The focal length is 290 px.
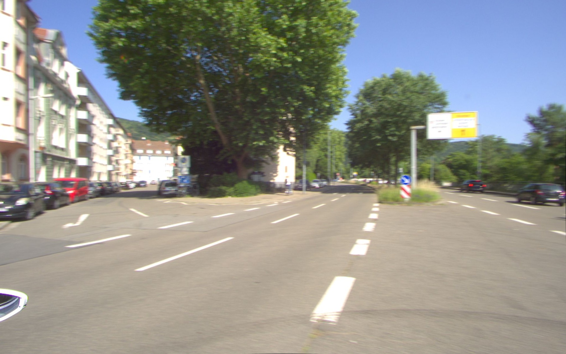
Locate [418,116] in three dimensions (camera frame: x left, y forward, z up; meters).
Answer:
(-12.93, 27.70, 6.04)

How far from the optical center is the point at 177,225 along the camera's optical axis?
32.5 ft

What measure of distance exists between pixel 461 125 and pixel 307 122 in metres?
13.9

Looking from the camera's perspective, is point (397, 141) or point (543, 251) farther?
point (397, 141)

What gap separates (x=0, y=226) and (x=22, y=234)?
7.95 ft

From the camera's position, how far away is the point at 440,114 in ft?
87.0

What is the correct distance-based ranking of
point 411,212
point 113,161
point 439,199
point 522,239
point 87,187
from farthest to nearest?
point 113,161, point 87,187, point 439,199, point 411,212, point 522,239

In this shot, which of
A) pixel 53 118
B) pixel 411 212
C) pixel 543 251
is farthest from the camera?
pixel 53 118

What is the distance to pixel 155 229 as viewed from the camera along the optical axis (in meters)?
9.25

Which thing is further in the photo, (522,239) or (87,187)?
(87,187)

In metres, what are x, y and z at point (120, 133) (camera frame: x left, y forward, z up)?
(36.89, 65.61, 10.66)

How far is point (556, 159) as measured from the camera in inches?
1129

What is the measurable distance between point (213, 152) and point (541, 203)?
2700 centimetres

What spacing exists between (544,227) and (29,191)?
818 inches

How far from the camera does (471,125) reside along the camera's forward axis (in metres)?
25.9

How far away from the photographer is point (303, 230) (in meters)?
8.67

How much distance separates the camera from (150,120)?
30.7m

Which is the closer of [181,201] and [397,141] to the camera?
[181,201]

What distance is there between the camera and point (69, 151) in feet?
105

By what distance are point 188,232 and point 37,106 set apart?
2440 centimetres

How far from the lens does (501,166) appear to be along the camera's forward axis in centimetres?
4034

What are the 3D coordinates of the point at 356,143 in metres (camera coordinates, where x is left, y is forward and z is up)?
(-8.41, 33.16, 4.24)

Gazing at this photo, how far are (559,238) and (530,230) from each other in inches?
40.5
